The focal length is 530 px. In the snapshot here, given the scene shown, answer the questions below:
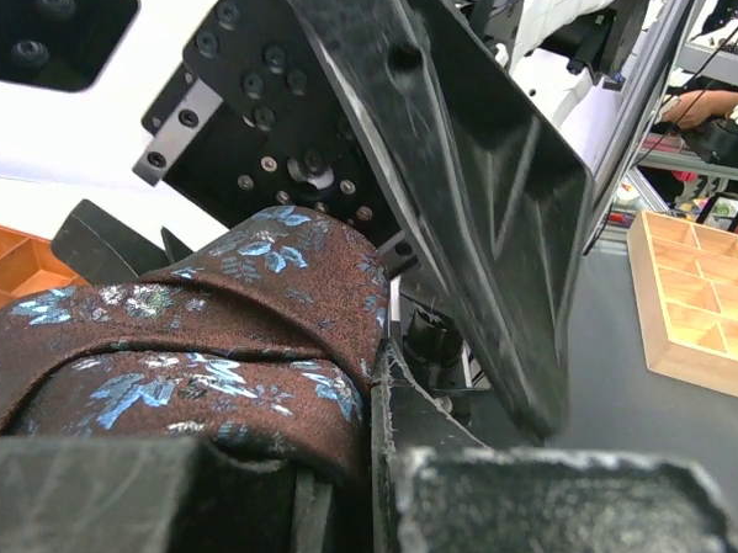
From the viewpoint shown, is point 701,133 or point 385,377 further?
point 701,133

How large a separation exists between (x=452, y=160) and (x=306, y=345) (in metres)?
0.051

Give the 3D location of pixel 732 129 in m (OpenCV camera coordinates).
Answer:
(0.850, -0.343, 1.218)

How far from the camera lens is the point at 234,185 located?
18.0 centimetres

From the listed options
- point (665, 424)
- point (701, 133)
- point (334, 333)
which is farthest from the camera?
point (701, 133)

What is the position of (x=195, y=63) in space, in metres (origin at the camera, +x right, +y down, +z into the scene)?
(-0.048, -0.058, 0.148)

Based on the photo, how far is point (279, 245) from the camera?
108mm

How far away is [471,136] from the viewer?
133mm

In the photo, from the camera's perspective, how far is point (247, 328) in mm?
86

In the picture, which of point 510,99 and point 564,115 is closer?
point 510,99

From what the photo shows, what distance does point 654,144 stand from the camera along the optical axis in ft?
4.142

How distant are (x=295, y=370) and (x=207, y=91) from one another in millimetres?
108

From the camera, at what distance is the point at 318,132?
15.9 centimetres

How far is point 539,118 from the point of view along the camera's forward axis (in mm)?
137

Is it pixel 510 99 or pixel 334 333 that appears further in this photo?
pixel 510 99

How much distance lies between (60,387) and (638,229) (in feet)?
2.890

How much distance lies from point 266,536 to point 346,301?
60 millimetres

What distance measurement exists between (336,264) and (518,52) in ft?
0.792

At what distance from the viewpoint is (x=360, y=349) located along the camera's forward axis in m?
0.101

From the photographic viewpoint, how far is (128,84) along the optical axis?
2.372ft

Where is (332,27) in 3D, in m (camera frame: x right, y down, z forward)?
(-0.008, -0.053, 0.115)

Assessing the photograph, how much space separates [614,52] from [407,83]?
406 millimetres

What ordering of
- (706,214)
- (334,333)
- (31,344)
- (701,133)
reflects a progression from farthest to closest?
(706,214), (701,133), (334,333), (31,344)
